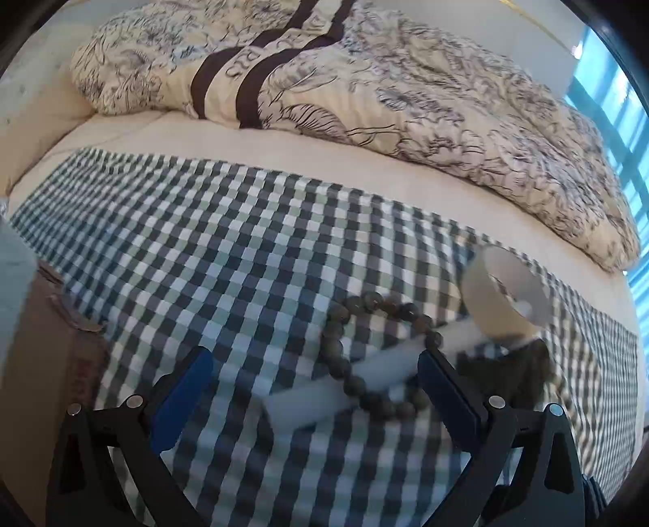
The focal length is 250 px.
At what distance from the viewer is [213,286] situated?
0.15 m

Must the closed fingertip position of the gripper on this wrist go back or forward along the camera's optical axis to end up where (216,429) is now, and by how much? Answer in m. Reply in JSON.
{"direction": "back", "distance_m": 0.027}

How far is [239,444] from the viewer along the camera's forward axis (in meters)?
0.10

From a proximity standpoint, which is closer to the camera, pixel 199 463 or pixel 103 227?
pixel 199 463

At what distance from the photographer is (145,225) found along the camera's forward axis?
0.17 meters

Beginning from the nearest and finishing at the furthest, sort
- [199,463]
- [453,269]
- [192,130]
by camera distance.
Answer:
[199,463], [453,269], [192,130]

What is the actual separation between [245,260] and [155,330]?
2.92 inches

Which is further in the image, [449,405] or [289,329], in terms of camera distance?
[289,329]

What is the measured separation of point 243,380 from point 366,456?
0.253ft

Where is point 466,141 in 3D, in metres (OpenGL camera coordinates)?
(0.181, 0.163, -0.225)

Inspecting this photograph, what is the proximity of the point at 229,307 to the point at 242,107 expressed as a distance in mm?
277

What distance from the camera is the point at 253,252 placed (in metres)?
0.17

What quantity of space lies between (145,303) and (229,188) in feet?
0.39

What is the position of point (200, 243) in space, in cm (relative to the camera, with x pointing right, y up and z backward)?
(-8.2, 2.5, -16.5)

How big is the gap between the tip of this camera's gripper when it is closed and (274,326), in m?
0.03

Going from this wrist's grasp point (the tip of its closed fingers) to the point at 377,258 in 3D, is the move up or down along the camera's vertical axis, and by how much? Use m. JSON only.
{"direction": "up", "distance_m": 0.048}

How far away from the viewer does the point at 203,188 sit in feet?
0.64

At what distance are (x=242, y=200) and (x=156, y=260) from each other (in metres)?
0.08

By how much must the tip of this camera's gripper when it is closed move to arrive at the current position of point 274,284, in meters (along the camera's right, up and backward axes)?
(-0.025, 0.031, -0.024)

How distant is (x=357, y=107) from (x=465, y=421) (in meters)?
0.30

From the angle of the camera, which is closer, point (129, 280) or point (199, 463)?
point (199, 463)

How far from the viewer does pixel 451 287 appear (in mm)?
165

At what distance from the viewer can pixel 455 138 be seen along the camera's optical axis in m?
0.23

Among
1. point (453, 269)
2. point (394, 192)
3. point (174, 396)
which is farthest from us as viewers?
point (394, 192)

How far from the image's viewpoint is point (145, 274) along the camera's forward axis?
14.6 centimetres

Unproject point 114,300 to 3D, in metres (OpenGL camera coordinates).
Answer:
(-0.138, -0.015, -0.132)

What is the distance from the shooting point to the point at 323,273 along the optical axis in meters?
0.16
